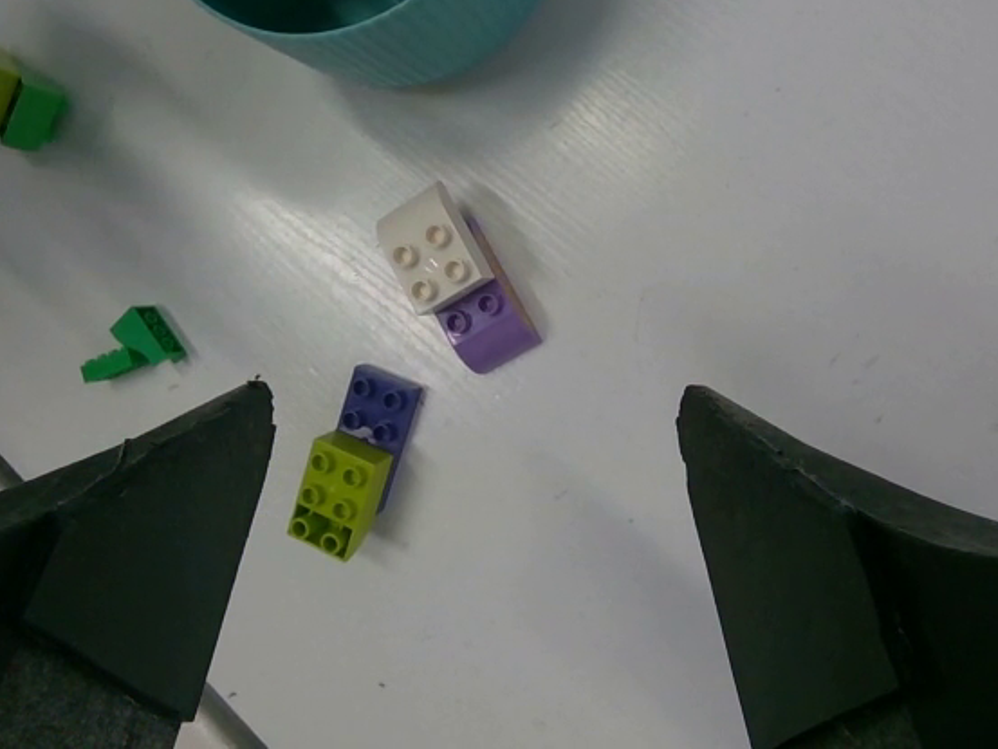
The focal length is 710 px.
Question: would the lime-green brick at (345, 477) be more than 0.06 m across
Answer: no

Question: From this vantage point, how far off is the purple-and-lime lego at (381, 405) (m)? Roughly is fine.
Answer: I'd estimate 0.32 m.

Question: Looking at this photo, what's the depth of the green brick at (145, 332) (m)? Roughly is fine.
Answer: Its depth is about 0.35 m.

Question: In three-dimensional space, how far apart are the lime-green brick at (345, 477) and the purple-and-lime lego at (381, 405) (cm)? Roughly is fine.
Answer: roughly 4 cm

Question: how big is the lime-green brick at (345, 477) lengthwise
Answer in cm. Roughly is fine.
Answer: It measures roughly 5 cm.

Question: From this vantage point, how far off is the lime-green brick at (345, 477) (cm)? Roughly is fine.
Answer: The camera is 31 cm from the lime-green brick at (345, 477).

